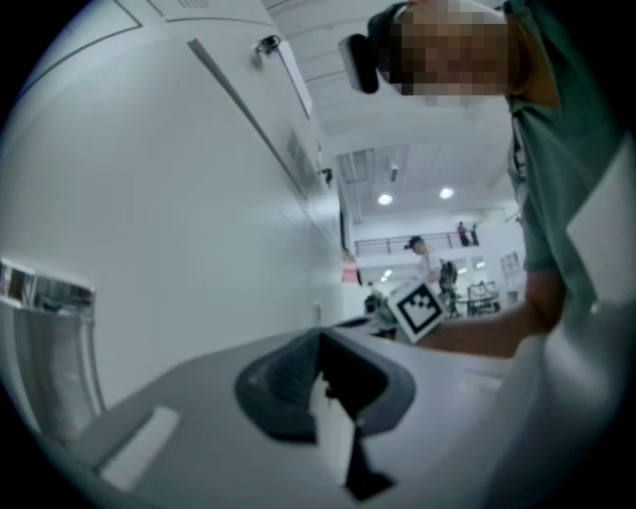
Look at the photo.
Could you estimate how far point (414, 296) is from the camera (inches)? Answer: 6.7 in
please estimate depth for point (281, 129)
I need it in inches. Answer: 6.9 in
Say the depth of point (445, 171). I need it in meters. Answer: 3.942 m
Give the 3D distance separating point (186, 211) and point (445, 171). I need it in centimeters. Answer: 663.1 cm
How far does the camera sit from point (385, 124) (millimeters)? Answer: 1069 mm
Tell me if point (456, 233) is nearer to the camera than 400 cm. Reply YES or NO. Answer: NO
